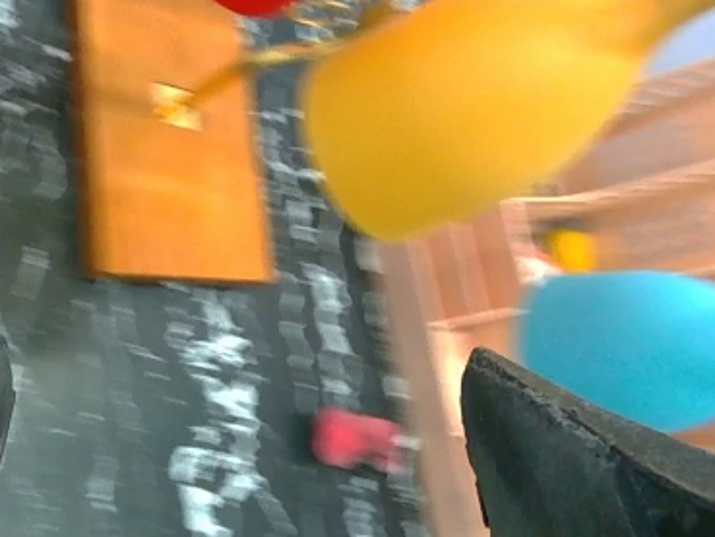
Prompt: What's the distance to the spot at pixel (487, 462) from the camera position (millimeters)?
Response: 136

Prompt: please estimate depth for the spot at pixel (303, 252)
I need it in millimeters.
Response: 534

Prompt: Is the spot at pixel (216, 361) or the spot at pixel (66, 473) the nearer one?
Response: spot at pixel (66, 473)

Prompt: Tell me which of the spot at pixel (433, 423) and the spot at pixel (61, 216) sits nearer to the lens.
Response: spot at pixel (61, 216)

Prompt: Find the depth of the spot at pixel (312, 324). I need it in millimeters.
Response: 526

